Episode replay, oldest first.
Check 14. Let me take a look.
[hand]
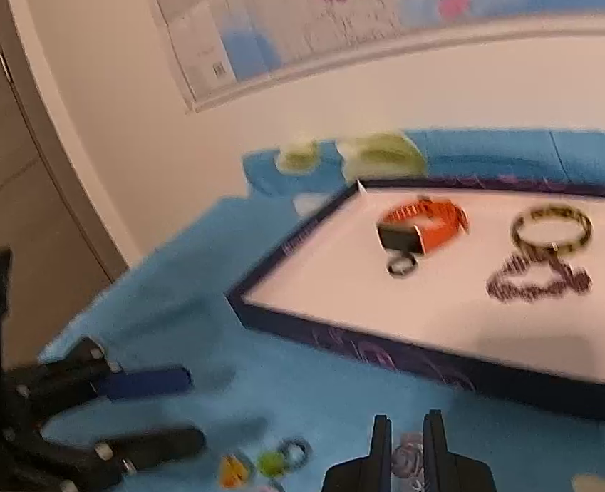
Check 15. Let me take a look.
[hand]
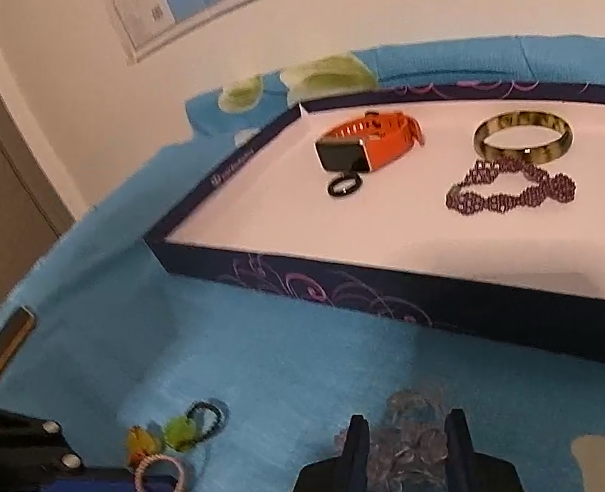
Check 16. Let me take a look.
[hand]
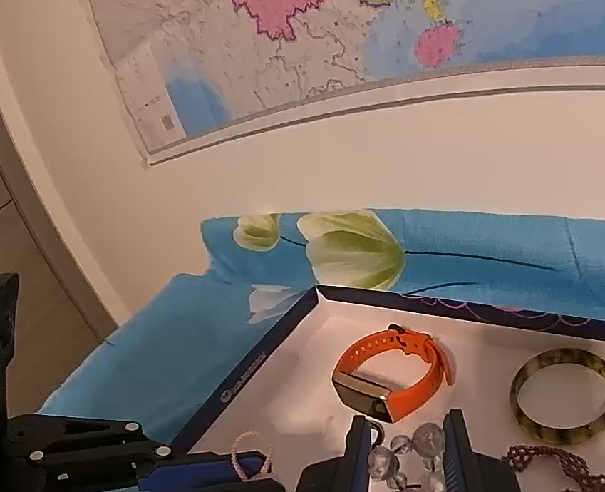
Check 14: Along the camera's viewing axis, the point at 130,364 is three hundred seventy-three millimetres out.
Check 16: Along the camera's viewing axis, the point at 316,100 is three hundred sixty-seven millimetres out.
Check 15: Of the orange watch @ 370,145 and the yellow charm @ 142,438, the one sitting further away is the orange watch.
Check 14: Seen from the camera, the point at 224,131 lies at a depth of seven hundred nine millimetres.
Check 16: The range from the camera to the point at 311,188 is four hundred thirty-two millimetres.
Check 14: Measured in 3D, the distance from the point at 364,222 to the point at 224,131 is three hundred ninety-six millimetres.
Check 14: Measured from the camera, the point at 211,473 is two hundred twenty-nine millimetres away.
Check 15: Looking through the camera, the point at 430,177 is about two hundred forty-six millimetres away.
